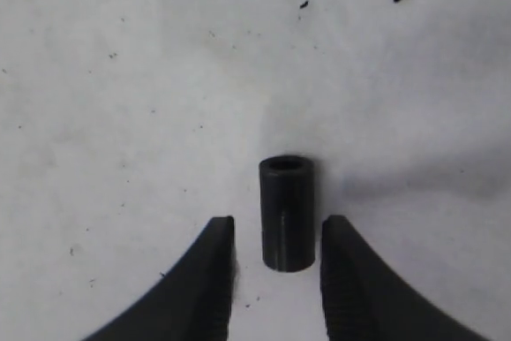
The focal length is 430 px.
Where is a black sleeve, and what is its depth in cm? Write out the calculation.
Position in the image: (287, 213)
Edges: (287, 155), (287, 272)
Span in pixels = 272 − 155 = 117 px
Physical span ≈ 3.7 cm
Distance from the camera = focal length × physical span / span in pixels = 430 × 3.7 / 117 = 13.6 cm
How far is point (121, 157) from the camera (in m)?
0.164
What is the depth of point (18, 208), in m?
0.185
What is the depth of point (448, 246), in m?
0.138
